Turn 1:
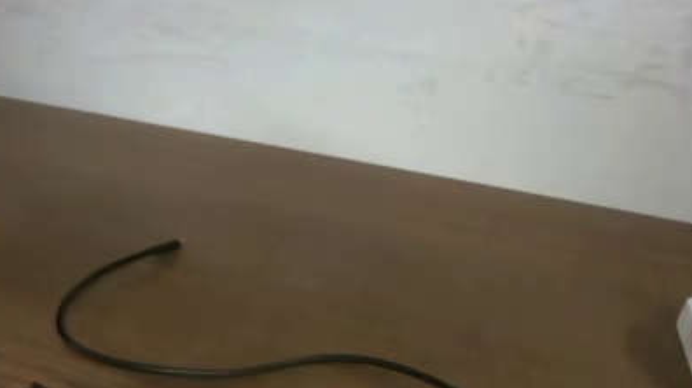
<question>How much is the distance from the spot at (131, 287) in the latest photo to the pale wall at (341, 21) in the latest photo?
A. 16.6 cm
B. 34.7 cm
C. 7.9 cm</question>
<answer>B</answer>
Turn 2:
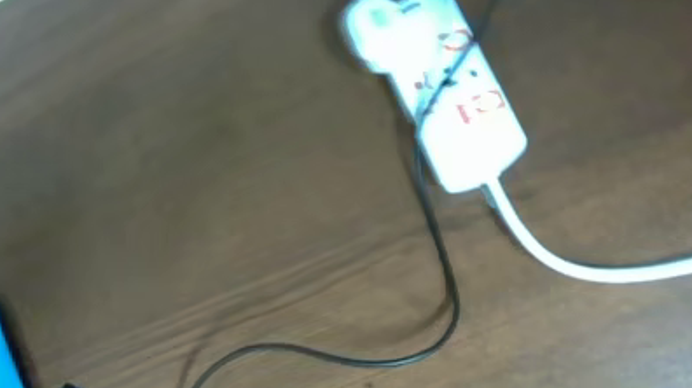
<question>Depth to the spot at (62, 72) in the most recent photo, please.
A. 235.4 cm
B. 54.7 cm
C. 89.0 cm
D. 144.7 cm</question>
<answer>B</answer>
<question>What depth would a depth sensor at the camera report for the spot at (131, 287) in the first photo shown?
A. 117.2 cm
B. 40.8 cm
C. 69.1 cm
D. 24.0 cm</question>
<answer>B</answer>
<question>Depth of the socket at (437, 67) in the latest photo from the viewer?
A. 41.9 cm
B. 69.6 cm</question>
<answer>A</answer>
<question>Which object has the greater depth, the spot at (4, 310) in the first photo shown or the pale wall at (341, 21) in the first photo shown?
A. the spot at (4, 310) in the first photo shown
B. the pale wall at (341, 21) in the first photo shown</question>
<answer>B</answer>
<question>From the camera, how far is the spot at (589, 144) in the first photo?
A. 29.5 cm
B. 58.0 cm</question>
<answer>B</answer>
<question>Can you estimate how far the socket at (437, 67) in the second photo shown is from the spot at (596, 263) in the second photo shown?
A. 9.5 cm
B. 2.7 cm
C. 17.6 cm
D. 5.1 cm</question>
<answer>C</answer>
